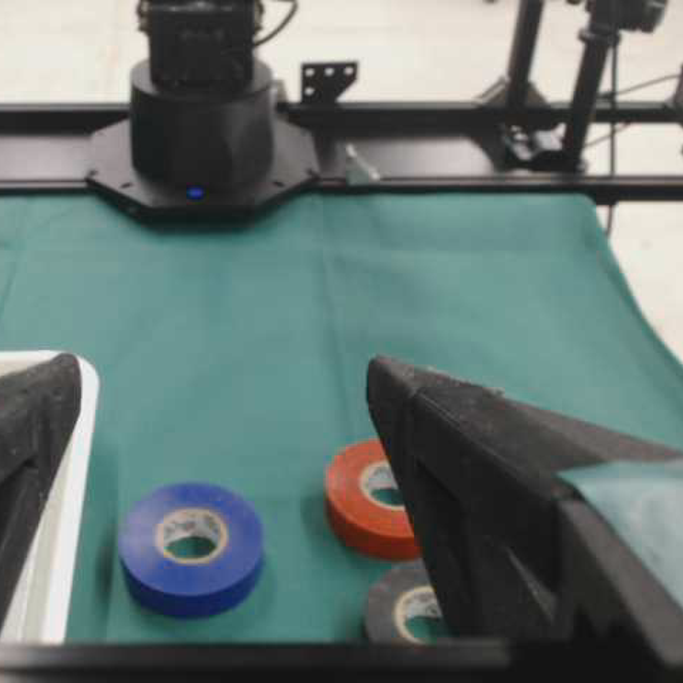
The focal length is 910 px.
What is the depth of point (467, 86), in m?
3.066
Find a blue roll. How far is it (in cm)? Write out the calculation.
Position in the image: (177, 586)
Endpoints: (120, 549), (262, 549)
Size in the image = 262 - 120 = 142 px
Real size: about 7.3 cm
Depth = focal length * real size / size in the image = 910 * 7.3 / 142 = 46.8 cm
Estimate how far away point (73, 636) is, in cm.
44.5
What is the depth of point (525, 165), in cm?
87.8
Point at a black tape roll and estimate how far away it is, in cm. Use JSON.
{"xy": [400, 608], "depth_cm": 43.9}
